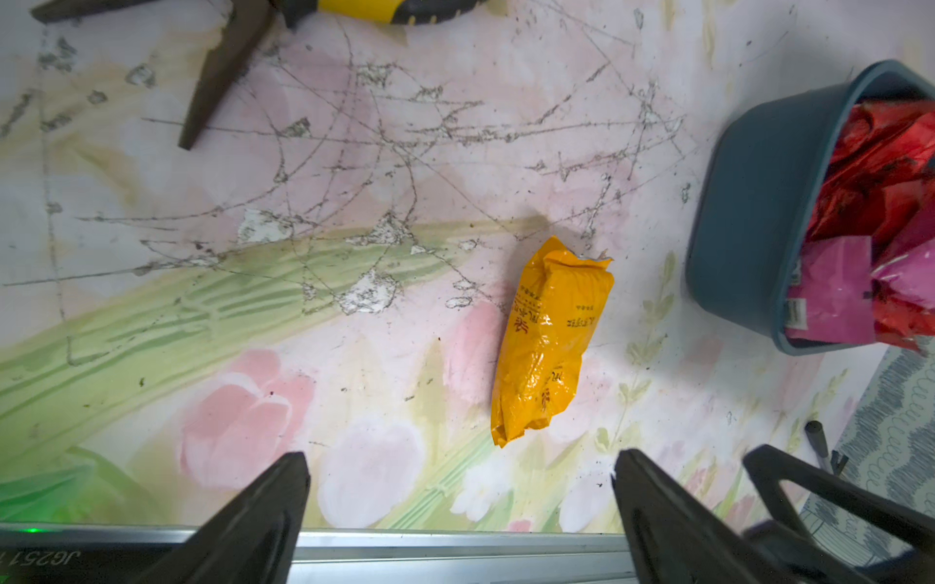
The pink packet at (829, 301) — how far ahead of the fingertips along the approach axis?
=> 9.3 centimeters
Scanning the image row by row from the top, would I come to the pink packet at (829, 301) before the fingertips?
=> yes
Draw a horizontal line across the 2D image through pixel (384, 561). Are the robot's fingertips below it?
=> no
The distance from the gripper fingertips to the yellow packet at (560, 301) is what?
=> 9.7 centimeters
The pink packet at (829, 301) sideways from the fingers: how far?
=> right 20.1 centimeters
